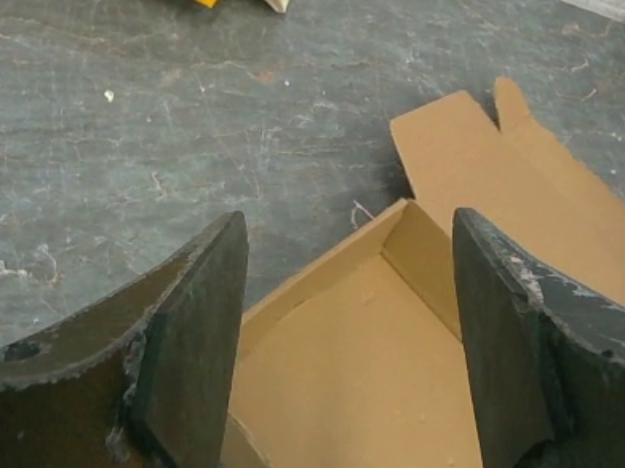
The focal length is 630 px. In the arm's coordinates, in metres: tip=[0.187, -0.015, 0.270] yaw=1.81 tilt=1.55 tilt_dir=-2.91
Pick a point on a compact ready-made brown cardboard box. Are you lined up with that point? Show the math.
Compact ready-made brown cardboard box: at (350, 433)
Spot straight below the gripper: (176, 458)
Gap right in the picture: about 0.100 m
Gap up in the picture: about 0.019 m
Picture right, in the arm's axes = (cos(yaw), sin(yaw)) = (cos(1.81), sin(1.81)) = (-0.237, 0.972)
Picture up, in the arm's axes = (-sin(yaw), cos(yaw)) = (-0.972, -0.237)
Move = gap right * picture right + gap up * picture up = 0.100 * (-0.237, 0.972) + 0.019 * (-0.972, -0.237) = (-0.042, 0.093) m
Goal = tip + move = (0.187, -0.015) + (-0.042, 0.093) = (0.145, 0.078) m
Length of the move = sqrt((-0.042)^2 + 0.093^2) = 0.102 m
Lined up (within 0.02 m)? 0.102 >= 0.02, so no
